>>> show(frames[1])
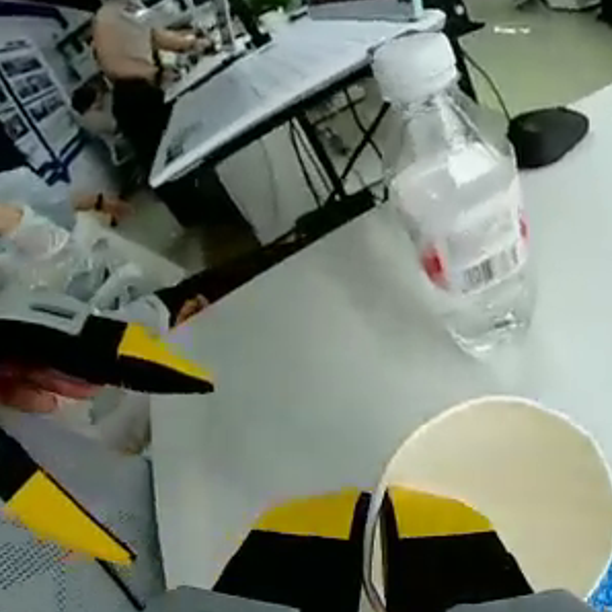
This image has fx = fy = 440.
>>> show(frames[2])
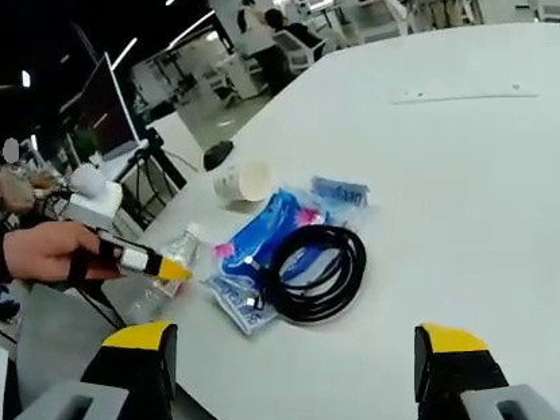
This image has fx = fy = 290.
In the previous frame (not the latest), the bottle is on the right.
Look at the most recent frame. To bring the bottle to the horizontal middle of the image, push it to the right.
